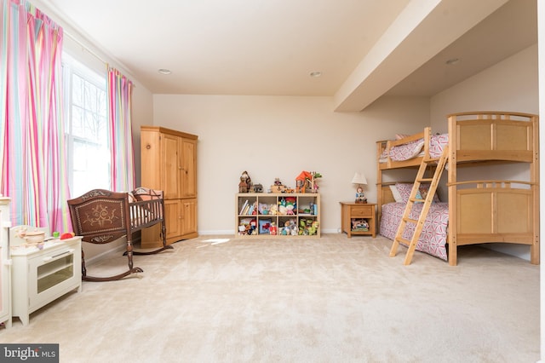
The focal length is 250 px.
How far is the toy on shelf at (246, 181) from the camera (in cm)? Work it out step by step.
Endpoints: (245, 170), (245, 193)
True size ≈ 38.3 cm
Size in the image = 193 − 170 = 23 px
Depth = focal length × true size / size in the image = 250 × 38.3 / 23 = 416.3 cm
